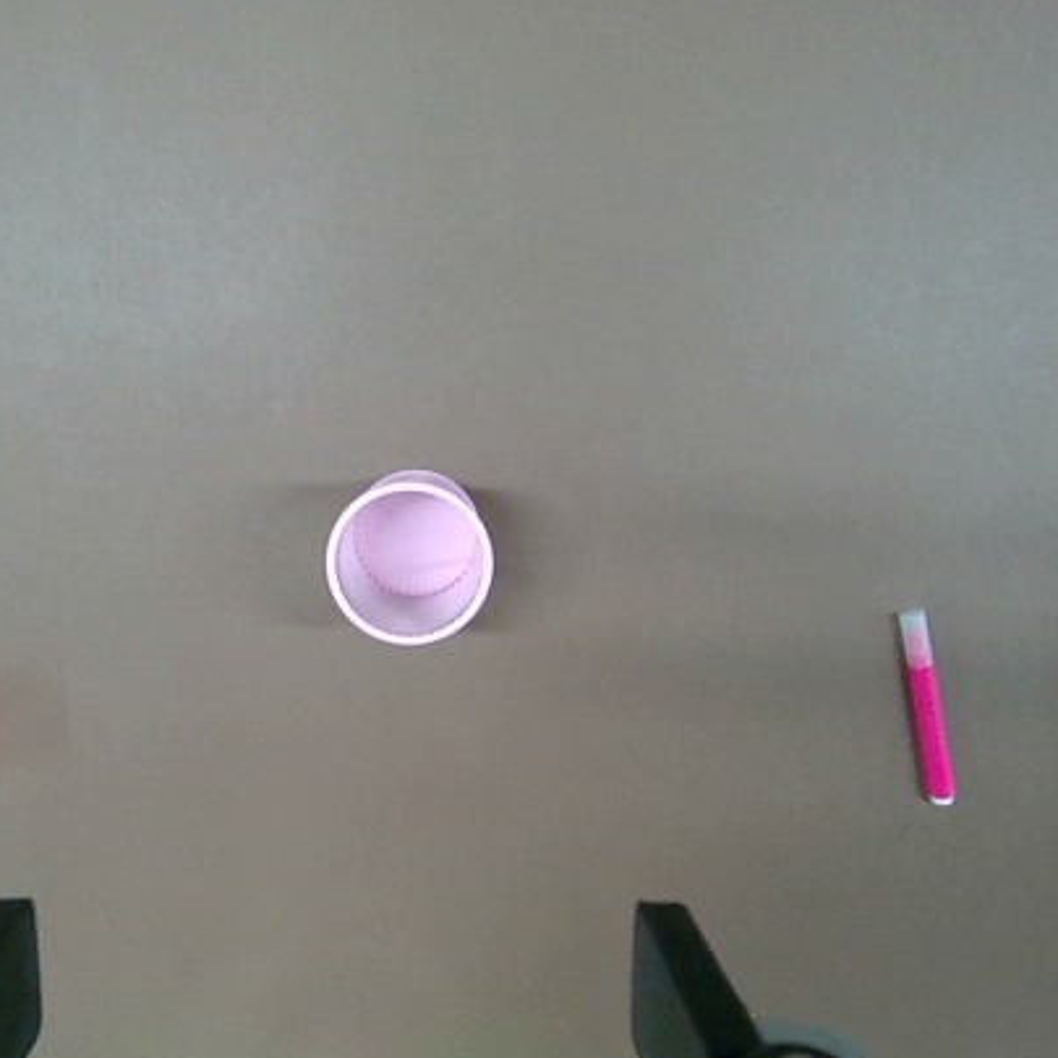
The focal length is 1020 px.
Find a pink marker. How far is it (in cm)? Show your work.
Location: (928, 706)
Edge pixels: (909, 612), (942, 803)
Apparent size = sqrt((942 - 909)**2 + (803 - 612)**2) = 194 px
Physical size ~ 12.8 cm
Depth = focal length * physical size / apparent size = 1020 * 12.8 / 194 = 67.3 cm
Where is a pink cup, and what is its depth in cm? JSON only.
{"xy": [411, 562], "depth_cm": 63.4}
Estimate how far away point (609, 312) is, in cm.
60.8
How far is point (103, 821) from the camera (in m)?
0.691
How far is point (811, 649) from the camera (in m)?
0.644
